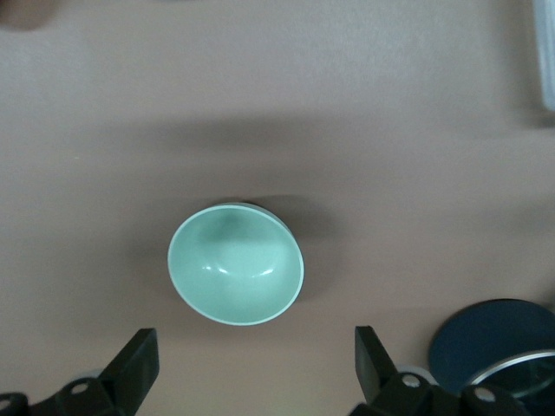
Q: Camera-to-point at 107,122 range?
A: 13.3 in
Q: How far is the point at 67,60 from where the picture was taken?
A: 12.6 in
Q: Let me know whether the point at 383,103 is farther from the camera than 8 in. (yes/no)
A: yes
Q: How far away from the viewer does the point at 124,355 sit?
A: 4.9 in
